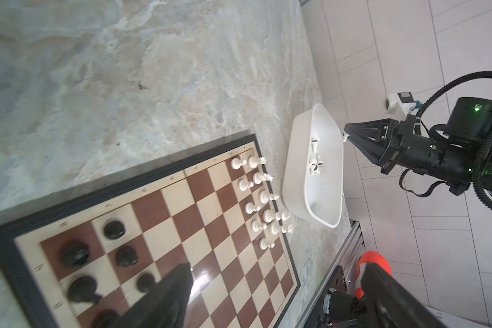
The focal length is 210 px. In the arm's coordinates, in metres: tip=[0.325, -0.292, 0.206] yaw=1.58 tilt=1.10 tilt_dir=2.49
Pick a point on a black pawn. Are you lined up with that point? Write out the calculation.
Black pawn: at (146, 280)
Going straight down, the gripper lands at: (135, 252)
Offset right in the image ≈ 0.017 m
Offset up in the image ≈ -0.027 m
Image right, in the arm's axes = (cos(yaw), sin(yaw)) = (cos(1.58), sin(1.58)) = (-0.009, 1.000)
Image up, in the arm's axes = (-sin(yaw), cos(yaw)) = (-1.000, -0.009)
Move = offset right × image right + offset up × image up = 0.017 × (-0.009, 1.000) + (-0.027) × (-1.000, -0.009) = (0.027, 0.017) m
Target = tip + move = (0.325, -0.292) + (0.027, 0.017) = (0.352, -0.275) m
Length of the move = √(0.027² + 0.017²) = 0.032 m
Lined up (within 0.02 m)? 0.032 ≥ 0.02, so no
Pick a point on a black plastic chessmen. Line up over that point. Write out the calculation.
Black plastic chessmen: at (82, 288)
Going straight down, the gripper lands at: (135, 252)
Offset right in the image ≈ -0.032 m
Offset up in the image ≈ -0.024 m
Image right, in the arm's axes = (cos(yaw), sin(yaw)) = (cos(1.58), sin(1.58)) = (-0.009, 1.000)
Image up, in the arm's axes = (-sin(yaw), cos(yaw)) = (-1.000, -0.009)
Move = offset right × image right + offset up × image up = -0.032 × (-0.009, 1.000) + (-0.024) × (-1.000, -0.009) = (0.024, -0.032) m
Target = tip + move = (0.325, -0.292) + (0.024, -0.032) = (0.349, -0.324) m
Length of the move = √(0.024² + (-0.032)²) = 0.040 m
Lined up before moving (within 0.02 m)? 0.040 ≥ 0.02, so no
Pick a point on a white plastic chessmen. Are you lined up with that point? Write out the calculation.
White plastic chessmen: at (259, 178)
Going straight down, the gripper lands at: (135, 252)
Offset right in the image ≈ 0.161 m
Offset up in the image ≈ 0.091 m
Image right, in the arm's axes = (cos(yaw), sin(yaw)) = (cos(1.58), sin(1.58)) = (-0.009, 1.000)
Image up, in the arm's axes = (-sin(yaw), cos(yaw)) = (-1.000, -0.009)
Move = offset right × image right + offset up × image up = 0.161 × (-0.009, 1.000) + 0.091 × (-1.000, -0.009) = (-0.092, 0.160) m
Target = tip + move = (0.325, -0.292) + (-0.092, 0.160) = (0.233, -0.132) m
Length of the move = √((-0.092)² + 0.160²) = 0.185 m
Lined up (within 0.02 m)? 0.185 ≥ 0.02, so no
